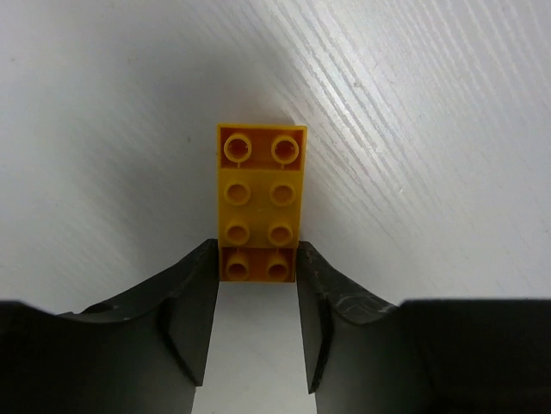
What's the distance from my viewpoint to pixel (295,220)? Roughly is fine.
Answer:
approximately 130 mm
What depth would a depth sensor at the camera report for pixel (337,116)? Roughly is fine.
Answer:
approximately 135 mm
What distance separates pixel (25,40) from pixel (227,174)? Roughly is fine.
Answer:
approximately 90 mm
Depth estimate for pixel (291,78), please. Roughly is fine.
Answer:
approximately 130 mm
What's the length of the vector from pixel (295,220) to pixel (337,116)? Roughly is fine.
Answer:
approximately 45 mm
Depth-wise, how much farther is pixel (331,192) than pixel (227,174)? Roughly is fine.
Answer:
approximately 24 mm
Guess how far pixel (25,40) is from the lens. Roughly is fine.
Answer:
approximately 123 mm
Now find how far pixel (344,196) is from pixel (331,192). Roughly is fine.
Answer:
approximately 6 mm
